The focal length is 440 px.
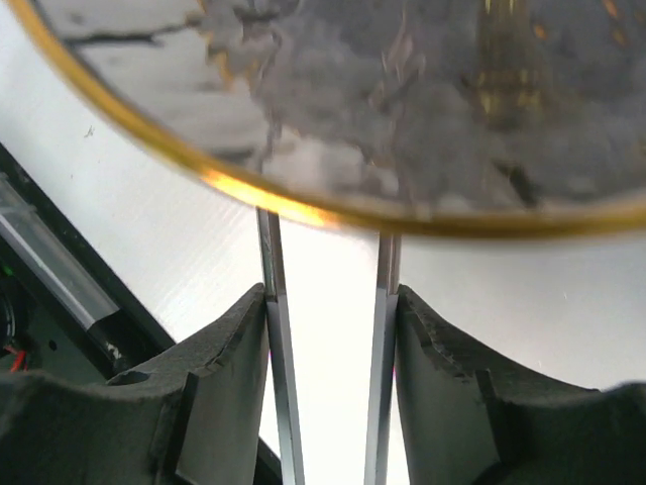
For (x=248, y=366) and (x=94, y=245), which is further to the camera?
(x=94, y=245)

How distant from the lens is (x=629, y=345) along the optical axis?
0.167 meters

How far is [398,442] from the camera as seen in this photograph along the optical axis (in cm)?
20.8

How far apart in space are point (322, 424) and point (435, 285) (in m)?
0.096

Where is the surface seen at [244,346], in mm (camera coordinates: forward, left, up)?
(97, 17, -23)

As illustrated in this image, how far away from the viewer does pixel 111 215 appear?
0.235 metres

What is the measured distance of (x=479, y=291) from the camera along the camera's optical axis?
0.182 meters

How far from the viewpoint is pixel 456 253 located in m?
0.181

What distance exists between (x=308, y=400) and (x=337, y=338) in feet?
0.130

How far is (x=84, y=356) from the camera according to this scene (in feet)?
0.828

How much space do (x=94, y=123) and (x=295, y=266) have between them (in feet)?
0.417

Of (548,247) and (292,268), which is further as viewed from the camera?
(292,268)

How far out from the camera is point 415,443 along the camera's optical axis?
97 mm

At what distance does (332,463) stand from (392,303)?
5.38 inches

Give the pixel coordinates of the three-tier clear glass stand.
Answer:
[259, 197]

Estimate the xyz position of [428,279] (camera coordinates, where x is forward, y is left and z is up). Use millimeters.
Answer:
(187, -46, -16)

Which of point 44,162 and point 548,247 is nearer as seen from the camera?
point 548,247

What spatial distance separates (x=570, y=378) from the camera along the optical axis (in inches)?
6.98
